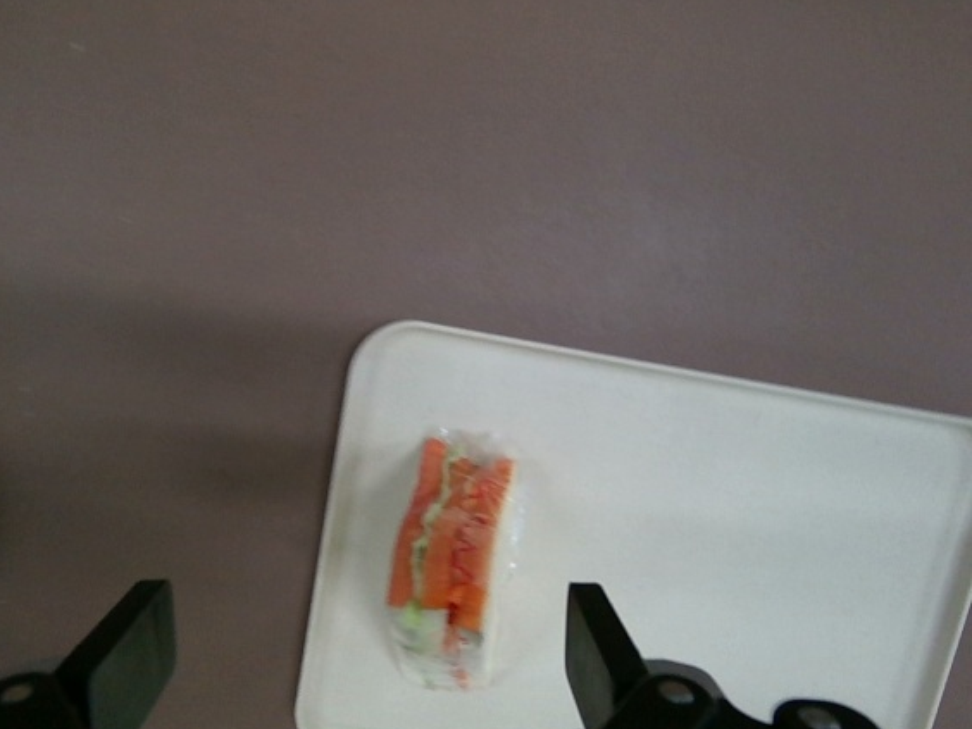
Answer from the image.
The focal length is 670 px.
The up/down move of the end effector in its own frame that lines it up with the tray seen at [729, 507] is 2.3 in down.
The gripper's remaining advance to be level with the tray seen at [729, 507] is 8.3 in.
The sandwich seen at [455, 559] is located 7.5 in from the end effector's fingertips.
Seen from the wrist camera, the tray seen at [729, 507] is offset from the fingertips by 7.4 in right.
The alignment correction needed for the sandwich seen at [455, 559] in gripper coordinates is 1.1 in right and 2.8 in down.
